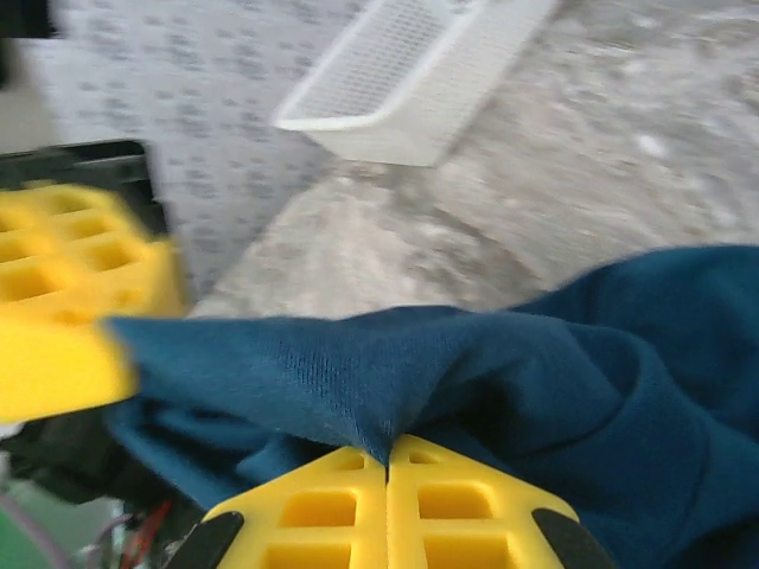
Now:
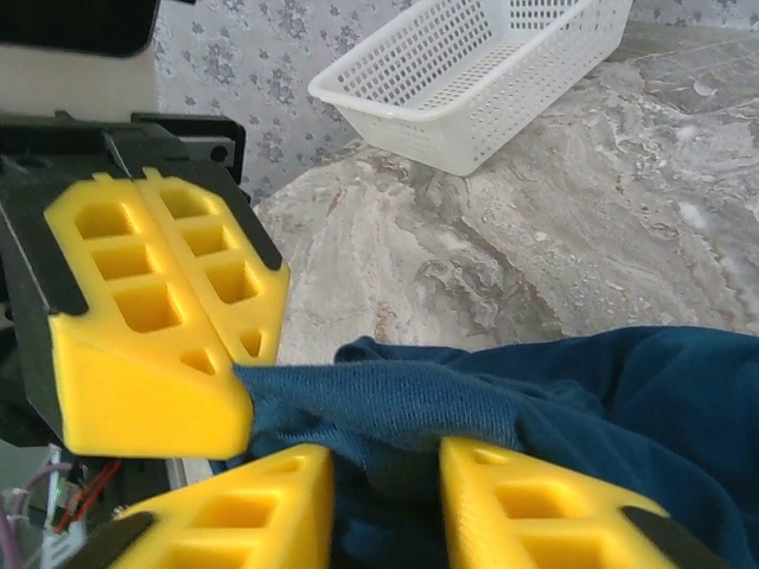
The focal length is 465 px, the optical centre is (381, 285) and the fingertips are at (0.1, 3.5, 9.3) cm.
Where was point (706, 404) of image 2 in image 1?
[671, 322]
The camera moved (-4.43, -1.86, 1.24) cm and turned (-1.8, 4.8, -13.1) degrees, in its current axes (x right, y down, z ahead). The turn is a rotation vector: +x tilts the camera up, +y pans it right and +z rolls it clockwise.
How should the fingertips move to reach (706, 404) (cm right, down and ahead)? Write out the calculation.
Same point in image 1: (671, 322)
Lens distortion: small
Without the rotation = (671, 322) rotated by (1.8, -4.8, 13.1) degrees = (606, 363)
Parallax in x = 606 - 706 = -100 px
Pixels from centre = 606 - 381 = 225 px
Depth = (focal length × move right - pixels from centre × move ahead) / parallax = (465 × (-4.43) - 225 × 1.24) / (-100) = (-2059.95 - 279) / (-100) = -2338.95 / (-100) = 23.4 cm
Right of the camera ≈ 16.6 cm
Down from the camera ≈ 6.1 cm
Offset = (right, down, depth) - fingertips = (16.6, 6.1, 23.4) - (0.1, 3.5, 9.3) = (16.5, 2.6, 14.1) cm
Would the fingertips close on that exact spot? no
